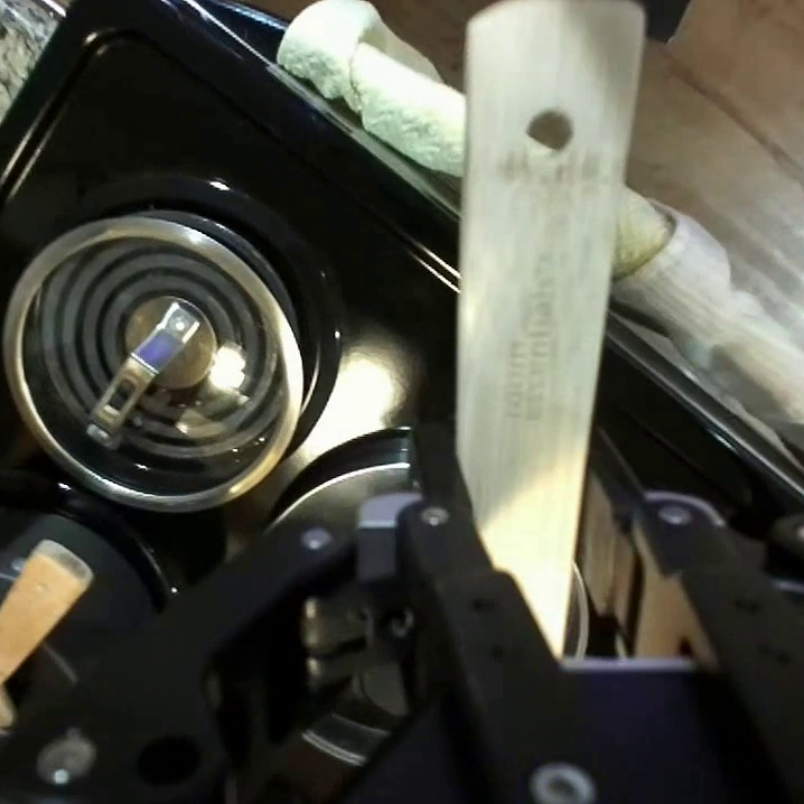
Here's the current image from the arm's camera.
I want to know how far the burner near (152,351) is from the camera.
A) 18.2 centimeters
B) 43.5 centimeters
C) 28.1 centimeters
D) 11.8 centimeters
B
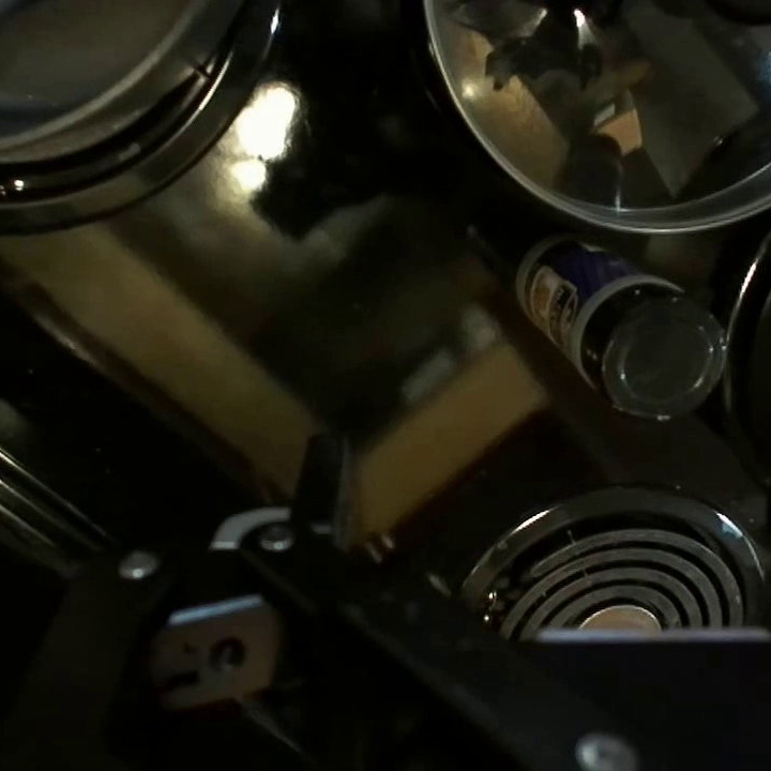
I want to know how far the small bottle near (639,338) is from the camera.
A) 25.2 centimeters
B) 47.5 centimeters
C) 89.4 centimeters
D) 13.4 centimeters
A
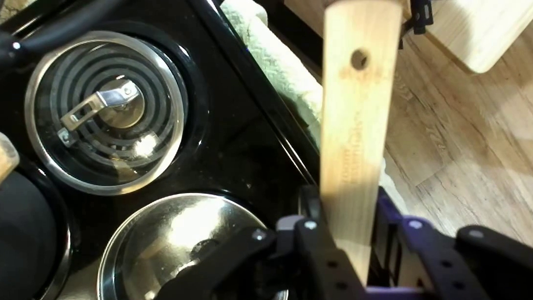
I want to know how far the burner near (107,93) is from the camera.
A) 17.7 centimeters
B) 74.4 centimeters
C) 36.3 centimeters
C
